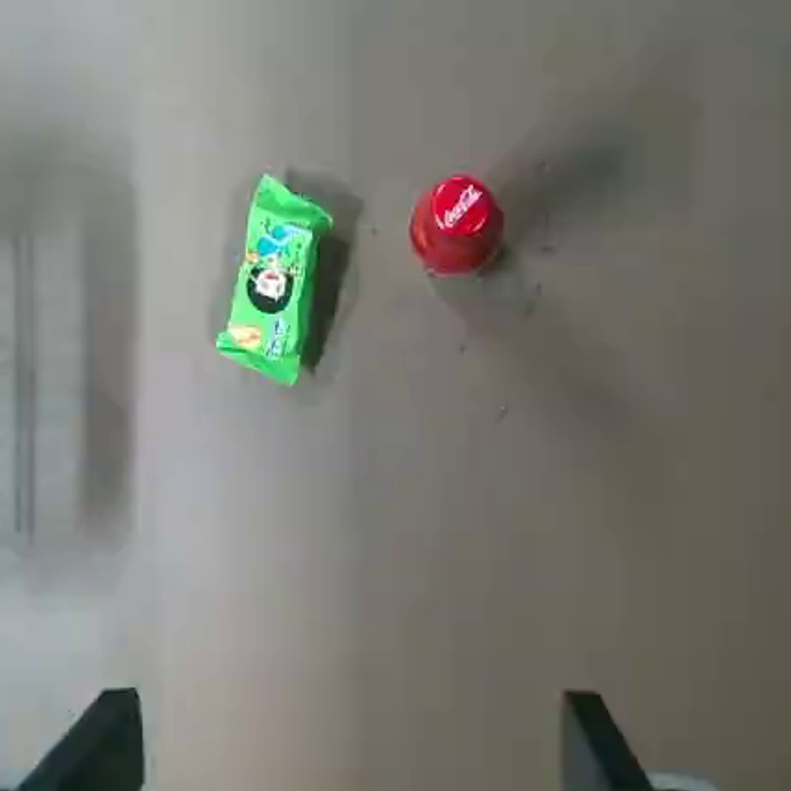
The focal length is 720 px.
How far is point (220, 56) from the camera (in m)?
0.485
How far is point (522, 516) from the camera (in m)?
0.528
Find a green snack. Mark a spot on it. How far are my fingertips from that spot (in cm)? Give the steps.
Where the fingertips would meet: pixel (357, 697), depth ≈ 15.6 cm
Green snack: pixel (265, 337), depth ≈ 48.6 cm
Ahead = object depth − fingertip depth = 48.6 − 15.6 = 33.0 cm
Right of the fingertips ≈ -8.0 cm
Down from the fingertips ≈ -12.9 cm
Straight-line distance = √(ahead² + right² + down²) = √(33.0² + (-8.0)² + (-12.9)²) = 36.3 cm
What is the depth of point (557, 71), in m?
0.474
